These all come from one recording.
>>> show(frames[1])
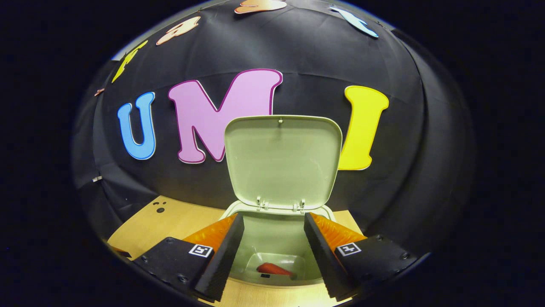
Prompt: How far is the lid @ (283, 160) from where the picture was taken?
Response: Approximately 8.6 in

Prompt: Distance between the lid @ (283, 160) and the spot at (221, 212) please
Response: Approximately 21.0 in

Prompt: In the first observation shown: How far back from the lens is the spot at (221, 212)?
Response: Approximately 22.7 in

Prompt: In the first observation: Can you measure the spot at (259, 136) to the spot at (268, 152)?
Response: Approximately 1.3 in

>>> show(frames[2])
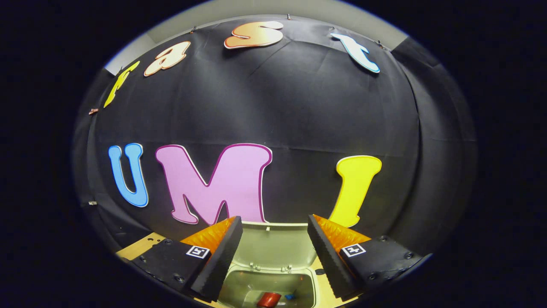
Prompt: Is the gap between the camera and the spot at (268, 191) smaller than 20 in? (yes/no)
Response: Yes

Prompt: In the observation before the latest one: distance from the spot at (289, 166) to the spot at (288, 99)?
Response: Approximately 8.2 in

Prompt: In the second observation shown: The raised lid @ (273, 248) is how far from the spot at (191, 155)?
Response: Approximately 12.3 in

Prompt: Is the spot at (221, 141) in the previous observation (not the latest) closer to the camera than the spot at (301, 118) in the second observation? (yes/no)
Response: No

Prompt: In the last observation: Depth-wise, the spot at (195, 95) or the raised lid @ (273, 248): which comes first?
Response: The raised lid @ (273, 248)

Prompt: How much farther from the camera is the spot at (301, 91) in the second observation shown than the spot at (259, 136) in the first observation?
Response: 3.6 in

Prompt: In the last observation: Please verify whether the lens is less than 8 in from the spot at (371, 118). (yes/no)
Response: No

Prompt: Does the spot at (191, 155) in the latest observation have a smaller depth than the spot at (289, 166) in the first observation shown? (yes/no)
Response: No

